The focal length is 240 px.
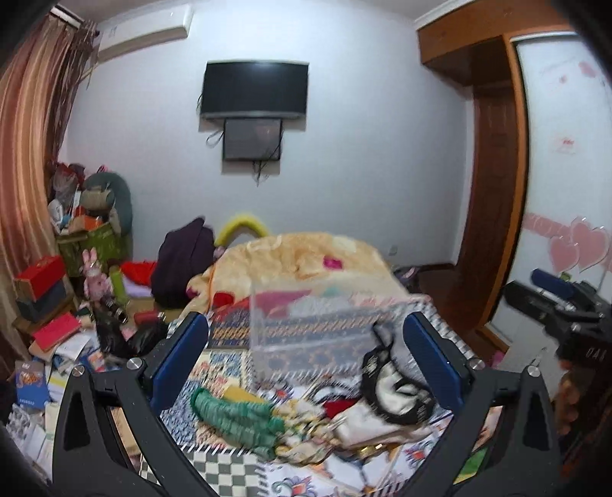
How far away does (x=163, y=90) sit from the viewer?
1184 mm

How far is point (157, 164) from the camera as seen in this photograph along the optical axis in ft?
4.480

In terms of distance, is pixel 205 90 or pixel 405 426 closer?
pixel 405 426

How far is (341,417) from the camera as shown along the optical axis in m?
0.194

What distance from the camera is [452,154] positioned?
1849 mm

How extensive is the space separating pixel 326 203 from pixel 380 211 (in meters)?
0.471

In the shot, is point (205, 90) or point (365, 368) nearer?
point (365, 368)

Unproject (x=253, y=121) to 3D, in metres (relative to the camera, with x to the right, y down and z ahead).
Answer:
(-0.350, -0.829, 1.371)

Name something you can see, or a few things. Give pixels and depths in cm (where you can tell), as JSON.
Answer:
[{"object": "wooden wardrobe", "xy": [493, 191], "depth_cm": 161.9}, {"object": "yellow quilt", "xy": [306, 260], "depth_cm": 91.9}, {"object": "cream cloth", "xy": [367, 424], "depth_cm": 18.6}, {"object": "clear plastic box", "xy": [310, 321]}, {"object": "dark purple garment", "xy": [184, 260], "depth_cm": 84.2}]

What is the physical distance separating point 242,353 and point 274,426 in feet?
0.517

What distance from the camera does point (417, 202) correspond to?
1925mm

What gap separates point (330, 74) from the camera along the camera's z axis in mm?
1415

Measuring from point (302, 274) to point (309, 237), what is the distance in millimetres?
209

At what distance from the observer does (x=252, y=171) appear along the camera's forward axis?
5.103 ft

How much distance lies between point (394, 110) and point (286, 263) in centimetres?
158.5

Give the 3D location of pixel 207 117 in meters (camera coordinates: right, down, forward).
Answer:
(-0.662, -0.863, 1.298)

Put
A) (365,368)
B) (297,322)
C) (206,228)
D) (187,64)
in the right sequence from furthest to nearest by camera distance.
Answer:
1. (187,64)
2. (206,228)
3. (297,322)
4. (365,368)

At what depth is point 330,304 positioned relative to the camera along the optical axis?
0.481 metres
